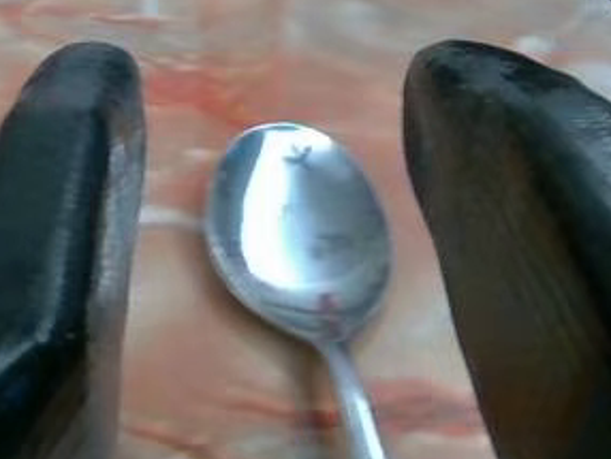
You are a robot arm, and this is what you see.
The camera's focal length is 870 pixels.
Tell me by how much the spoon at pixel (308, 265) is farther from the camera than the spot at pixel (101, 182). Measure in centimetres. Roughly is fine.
11 centimeters

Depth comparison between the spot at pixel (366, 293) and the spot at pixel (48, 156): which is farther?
The spot at pixel (366, 293)

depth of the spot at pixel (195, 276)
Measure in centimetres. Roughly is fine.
19 centimeters

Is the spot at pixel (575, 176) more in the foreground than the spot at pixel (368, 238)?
Yes

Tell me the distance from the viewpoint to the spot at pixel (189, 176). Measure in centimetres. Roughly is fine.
22 centimeters

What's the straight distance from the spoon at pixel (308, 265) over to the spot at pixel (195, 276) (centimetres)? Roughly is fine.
3 centimeters

